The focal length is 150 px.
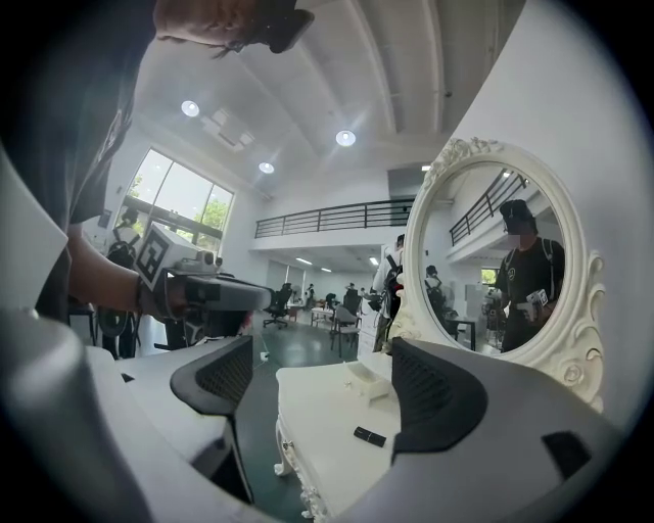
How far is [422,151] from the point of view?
3.431 m

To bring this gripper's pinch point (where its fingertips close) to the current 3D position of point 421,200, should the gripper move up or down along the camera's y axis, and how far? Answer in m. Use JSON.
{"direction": "up", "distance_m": 0.279}

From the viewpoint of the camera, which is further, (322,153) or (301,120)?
(322,153)

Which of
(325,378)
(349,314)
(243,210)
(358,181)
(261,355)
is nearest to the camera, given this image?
(325,378)

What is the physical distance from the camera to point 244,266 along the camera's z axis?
4.839 meters

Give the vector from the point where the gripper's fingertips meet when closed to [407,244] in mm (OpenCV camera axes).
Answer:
(319, -113, 449)

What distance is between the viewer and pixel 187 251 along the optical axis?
0.163 meters

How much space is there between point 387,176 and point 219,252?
548.7cm

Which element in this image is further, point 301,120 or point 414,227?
point 301,120

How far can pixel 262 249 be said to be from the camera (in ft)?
16.289

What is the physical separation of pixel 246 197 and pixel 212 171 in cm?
147.7

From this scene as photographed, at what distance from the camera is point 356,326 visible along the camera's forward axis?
113.83 inches

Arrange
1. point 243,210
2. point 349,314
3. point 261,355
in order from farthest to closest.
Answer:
point 243,210 > point 349,314 > point 261,355

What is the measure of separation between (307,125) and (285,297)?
14.048 ft

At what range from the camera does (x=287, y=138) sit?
336.8cm

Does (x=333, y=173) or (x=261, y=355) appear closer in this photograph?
(x=261, y=355)

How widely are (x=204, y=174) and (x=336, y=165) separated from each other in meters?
3.987

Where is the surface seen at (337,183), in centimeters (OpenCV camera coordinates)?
(34.0, -234.5, 440.7)

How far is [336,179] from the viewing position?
4.461 metres

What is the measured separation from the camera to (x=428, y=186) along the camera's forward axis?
1.563 feet

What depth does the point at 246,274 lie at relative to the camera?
489.6 cm

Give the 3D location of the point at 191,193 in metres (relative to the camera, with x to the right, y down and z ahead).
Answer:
(-3.897, -1.924, 3.398)

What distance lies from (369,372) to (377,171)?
4828 millimetres

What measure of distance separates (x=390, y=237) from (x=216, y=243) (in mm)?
5014

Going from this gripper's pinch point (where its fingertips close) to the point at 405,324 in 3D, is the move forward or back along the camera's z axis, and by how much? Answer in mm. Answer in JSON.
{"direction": "forward", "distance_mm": 408}

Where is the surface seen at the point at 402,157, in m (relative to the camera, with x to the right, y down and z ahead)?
(2.126, -2.884, 3.618)

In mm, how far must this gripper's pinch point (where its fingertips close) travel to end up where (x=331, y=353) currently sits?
2700
